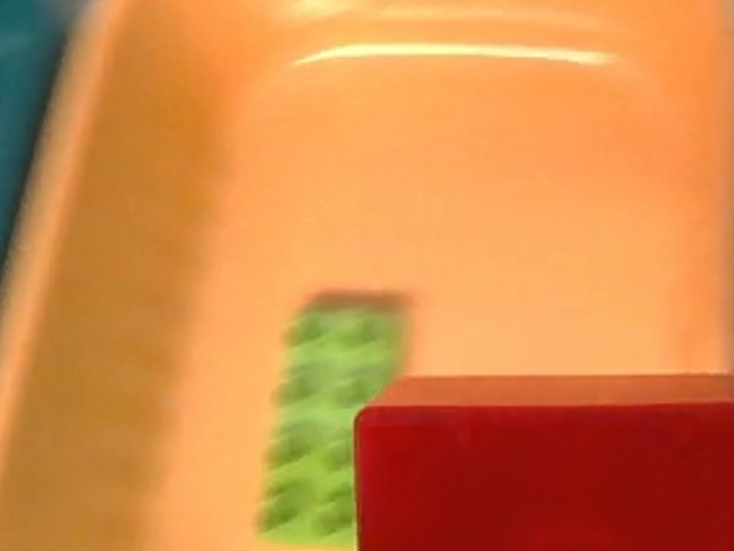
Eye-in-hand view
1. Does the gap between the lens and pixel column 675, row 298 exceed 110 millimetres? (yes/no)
Yes.
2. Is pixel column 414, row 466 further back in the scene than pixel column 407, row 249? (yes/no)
No.
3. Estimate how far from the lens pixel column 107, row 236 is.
Approx. 271 millimetres.
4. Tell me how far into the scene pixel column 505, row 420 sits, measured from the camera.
Approx. 60 millimetres.
